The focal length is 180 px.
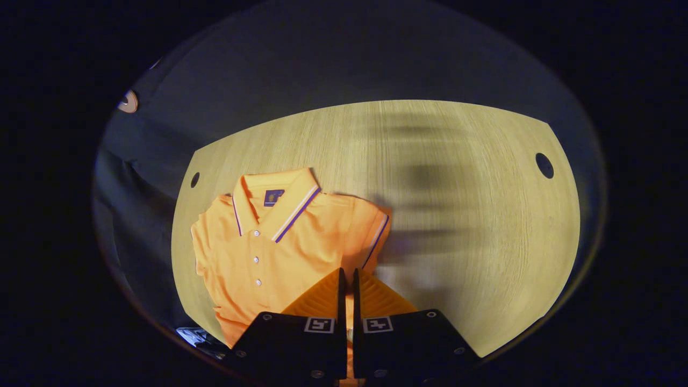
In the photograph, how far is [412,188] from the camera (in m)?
0.204

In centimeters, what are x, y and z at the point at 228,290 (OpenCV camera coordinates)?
(-21.2, 19.1, 21.5)

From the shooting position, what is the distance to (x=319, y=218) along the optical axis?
0.731 ft

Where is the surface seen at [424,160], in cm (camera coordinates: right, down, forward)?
(10.8, -5.7, 21.1)

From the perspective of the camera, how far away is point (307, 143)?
27.5cm

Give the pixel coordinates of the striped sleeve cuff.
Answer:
(378, 236)

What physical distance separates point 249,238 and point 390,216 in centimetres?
21.3

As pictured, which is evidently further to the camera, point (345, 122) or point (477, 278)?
point (345, 122)

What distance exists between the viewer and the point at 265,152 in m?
0.299

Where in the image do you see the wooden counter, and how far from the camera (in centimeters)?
[473, 226], 16.5 centimeters

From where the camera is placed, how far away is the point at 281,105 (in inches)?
11.02

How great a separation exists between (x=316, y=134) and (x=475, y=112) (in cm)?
30.0

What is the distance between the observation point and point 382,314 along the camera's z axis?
7.4 centimetres

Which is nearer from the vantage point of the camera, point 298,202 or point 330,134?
point 298,202

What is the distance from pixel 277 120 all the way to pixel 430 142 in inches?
12.41

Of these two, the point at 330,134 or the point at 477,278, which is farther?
the point at 330,134

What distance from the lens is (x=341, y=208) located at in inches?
8.58

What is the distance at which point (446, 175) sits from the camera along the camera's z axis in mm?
196

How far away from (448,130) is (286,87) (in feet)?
0.922
